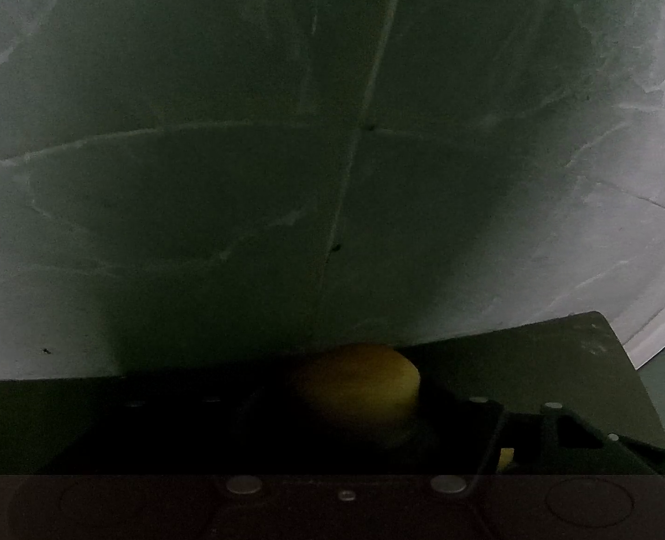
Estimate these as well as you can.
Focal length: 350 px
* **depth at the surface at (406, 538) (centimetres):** 4.3
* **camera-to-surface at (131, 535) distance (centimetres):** 3.9
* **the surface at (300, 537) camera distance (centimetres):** 4.4
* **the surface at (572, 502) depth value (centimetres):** 4.2
